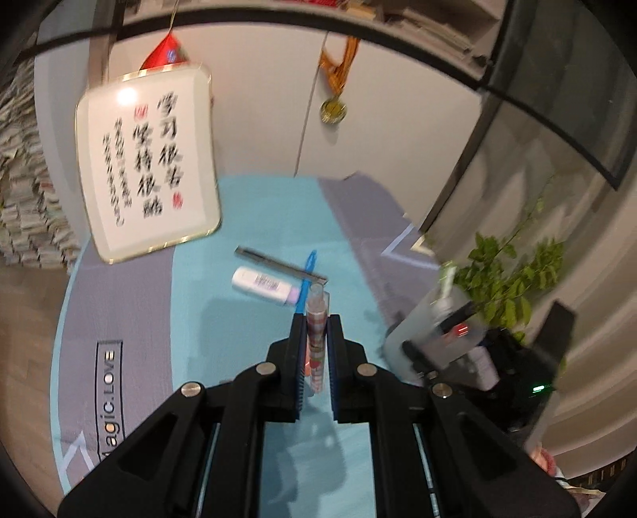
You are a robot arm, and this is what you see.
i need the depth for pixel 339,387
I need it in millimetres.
Roughly 73 millimetres.

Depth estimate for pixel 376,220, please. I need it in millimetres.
About 419 millimetres from the camera.

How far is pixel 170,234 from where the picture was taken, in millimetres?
I'd say 281 millimetres.

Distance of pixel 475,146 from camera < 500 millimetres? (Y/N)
N.

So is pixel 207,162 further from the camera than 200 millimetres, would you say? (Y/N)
Y.

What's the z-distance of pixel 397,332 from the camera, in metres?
0.241 metres from the camera.

